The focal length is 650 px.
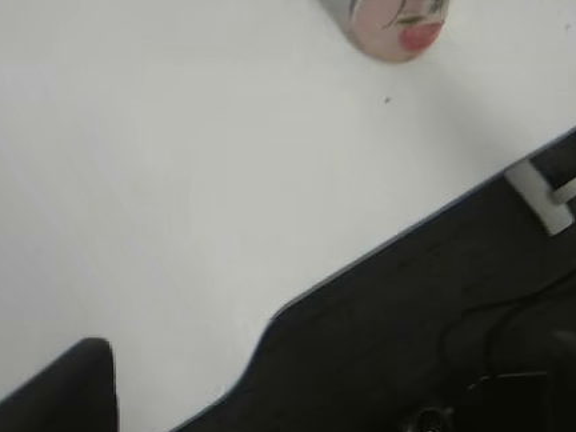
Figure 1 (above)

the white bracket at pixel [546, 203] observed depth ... 140 centimetres
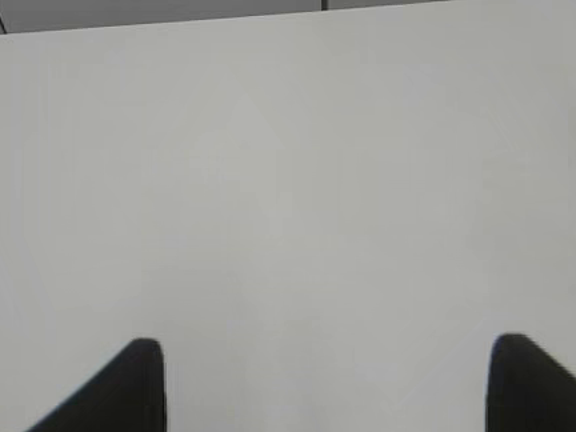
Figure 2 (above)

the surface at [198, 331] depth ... 44 centimetres
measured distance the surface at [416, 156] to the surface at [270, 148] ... 13 centimetres
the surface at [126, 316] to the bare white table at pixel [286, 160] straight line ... 19 centimetres
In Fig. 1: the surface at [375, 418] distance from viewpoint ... 121 centimetres
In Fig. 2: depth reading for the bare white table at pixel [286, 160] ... 56 centimetres
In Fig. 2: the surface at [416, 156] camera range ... 56 centimetres
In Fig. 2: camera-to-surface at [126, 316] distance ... 46 centimetres
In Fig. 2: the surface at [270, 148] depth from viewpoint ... 57 centimetres
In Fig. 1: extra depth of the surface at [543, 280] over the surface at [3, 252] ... 96 centimetres
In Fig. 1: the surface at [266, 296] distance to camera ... 38 centimetres
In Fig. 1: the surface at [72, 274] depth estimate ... 37 centimetres
